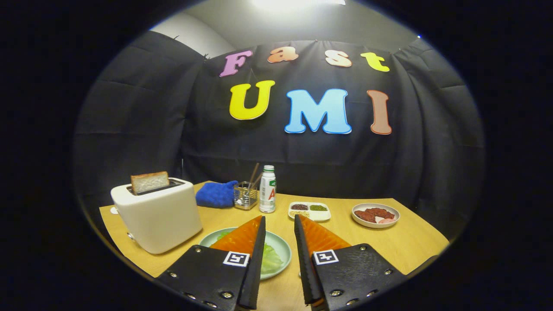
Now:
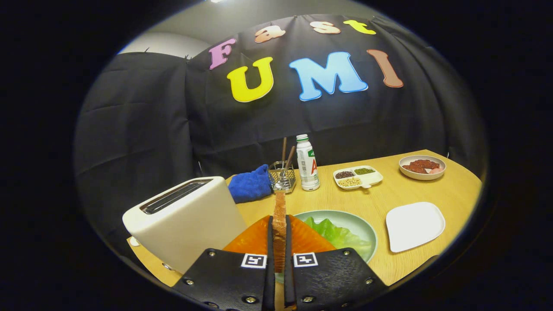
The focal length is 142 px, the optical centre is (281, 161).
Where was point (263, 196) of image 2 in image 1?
[224, 207]
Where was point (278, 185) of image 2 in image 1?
[239, 201]
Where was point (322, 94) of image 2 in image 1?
[305, 130]
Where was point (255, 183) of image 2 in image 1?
[221, 194]
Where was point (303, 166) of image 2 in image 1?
[263, 191]
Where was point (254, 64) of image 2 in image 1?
[257, 84]
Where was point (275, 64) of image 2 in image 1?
[275, 89]
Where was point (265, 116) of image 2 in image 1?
[250, 137]
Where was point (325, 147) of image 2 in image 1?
[293, 178]
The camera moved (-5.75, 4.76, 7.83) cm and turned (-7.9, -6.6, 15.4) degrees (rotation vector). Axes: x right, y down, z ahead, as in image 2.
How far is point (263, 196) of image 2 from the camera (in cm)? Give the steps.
Match in image 1: (224, 207)
Lens distortion: too large to triangulate
Depth ≈ 47.8 cm
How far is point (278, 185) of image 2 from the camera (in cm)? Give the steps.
Match in image 1: (239, 201)
Lens distortion: too large to triangulate
Depth ≈ 49.7 cm
